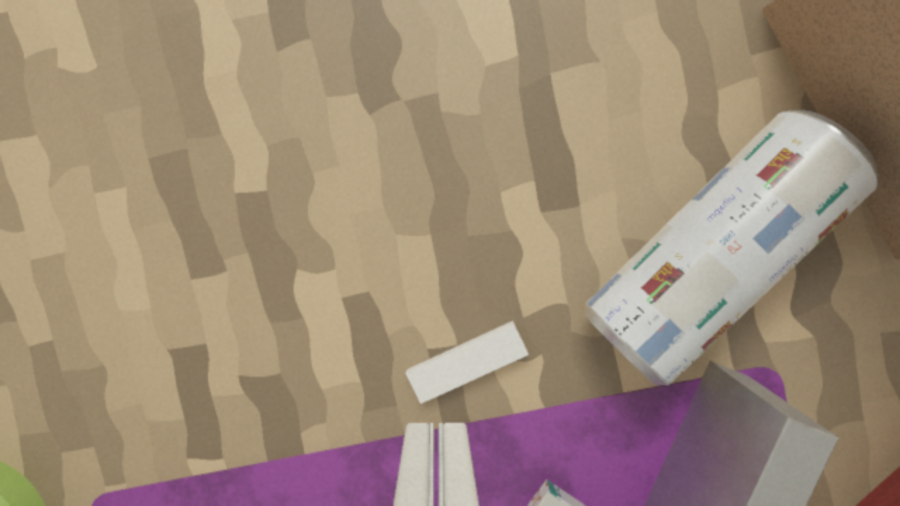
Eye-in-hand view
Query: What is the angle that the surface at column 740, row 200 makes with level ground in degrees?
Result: 40°
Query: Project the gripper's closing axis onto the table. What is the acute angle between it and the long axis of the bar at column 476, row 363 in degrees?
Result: 26°
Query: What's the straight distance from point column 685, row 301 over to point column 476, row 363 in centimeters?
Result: 11 cm
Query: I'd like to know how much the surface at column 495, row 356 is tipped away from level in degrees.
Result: 0°
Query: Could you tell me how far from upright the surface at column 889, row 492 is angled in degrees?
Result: 0°
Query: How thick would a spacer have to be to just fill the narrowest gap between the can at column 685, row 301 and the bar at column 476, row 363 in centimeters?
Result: 4 cm
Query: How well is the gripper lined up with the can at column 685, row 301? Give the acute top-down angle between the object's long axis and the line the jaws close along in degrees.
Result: 46°
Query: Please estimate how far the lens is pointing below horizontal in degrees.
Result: 84°
